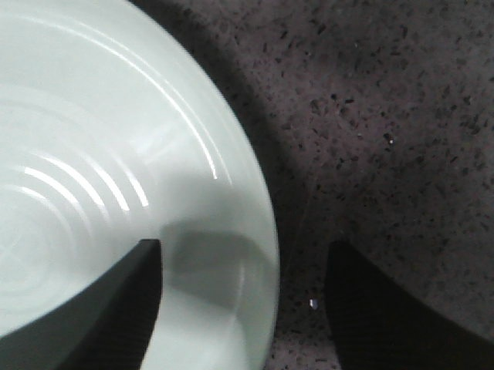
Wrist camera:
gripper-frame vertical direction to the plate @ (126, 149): up
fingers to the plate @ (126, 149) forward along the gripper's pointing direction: 2 cm
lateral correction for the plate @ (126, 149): left
